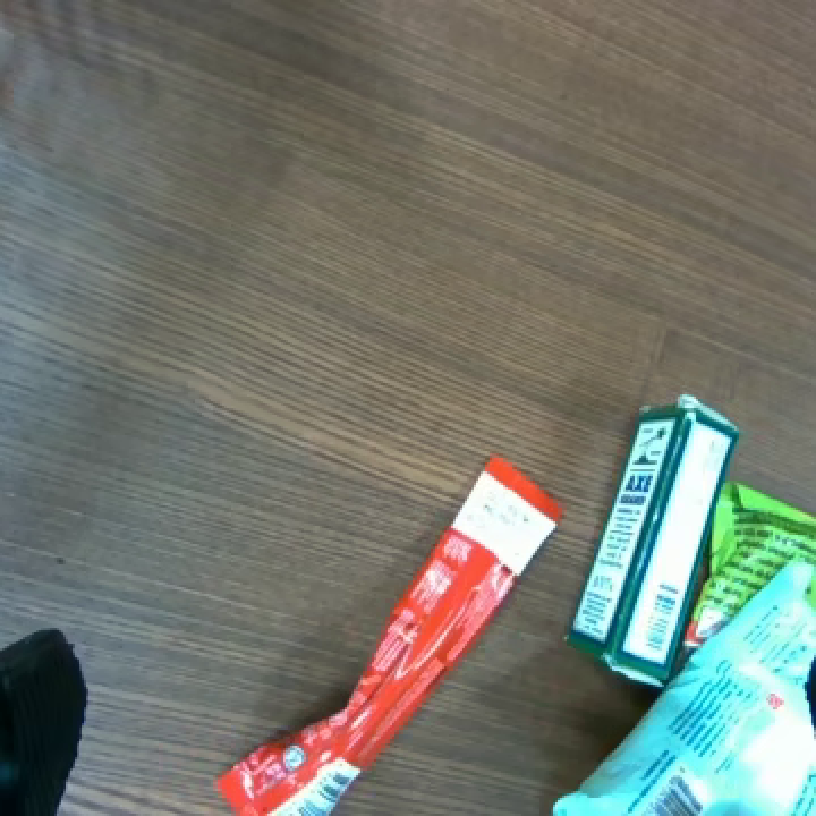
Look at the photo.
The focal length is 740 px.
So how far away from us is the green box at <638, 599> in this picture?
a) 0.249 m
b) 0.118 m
a
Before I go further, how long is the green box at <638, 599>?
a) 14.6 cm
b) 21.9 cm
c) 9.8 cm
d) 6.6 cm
c
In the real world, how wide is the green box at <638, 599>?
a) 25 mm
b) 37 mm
b
